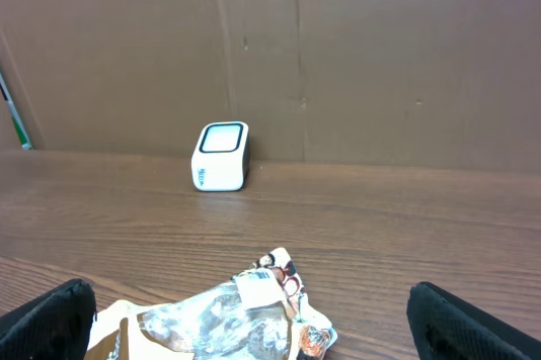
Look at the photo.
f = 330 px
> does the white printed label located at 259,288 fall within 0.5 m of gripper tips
Yes.
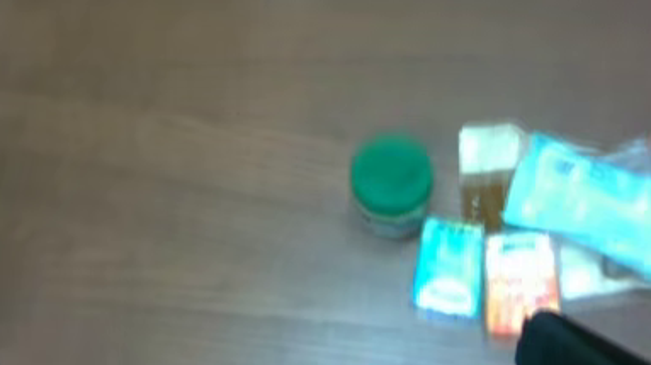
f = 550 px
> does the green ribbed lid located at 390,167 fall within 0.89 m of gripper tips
Yes.
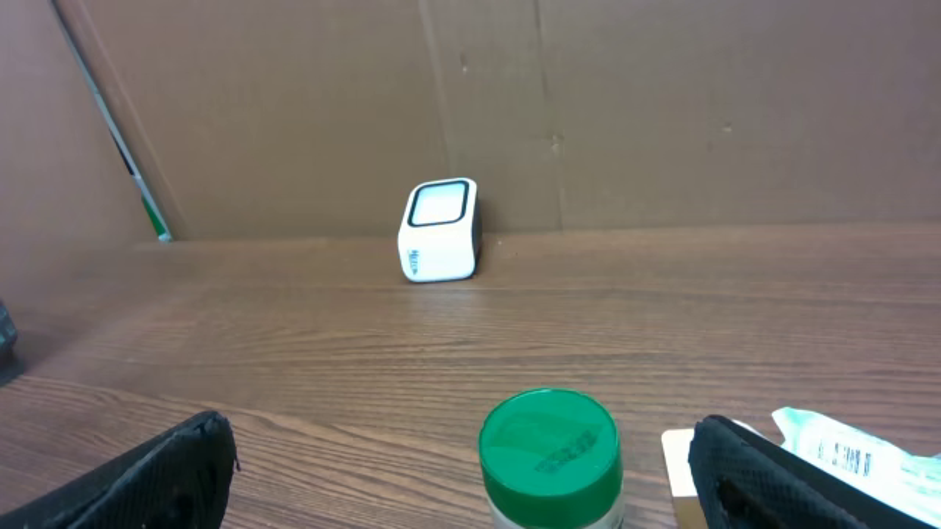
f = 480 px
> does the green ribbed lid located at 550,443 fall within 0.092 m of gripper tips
No.
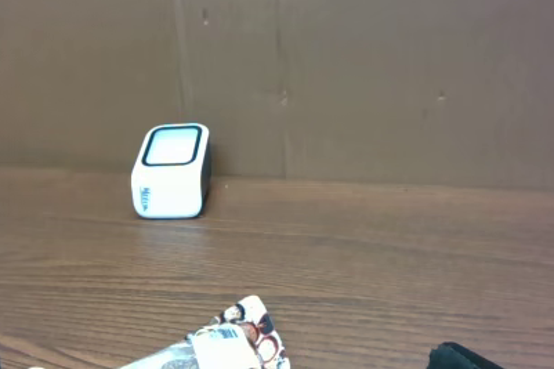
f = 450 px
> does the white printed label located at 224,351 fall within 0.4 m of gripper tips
Yes.
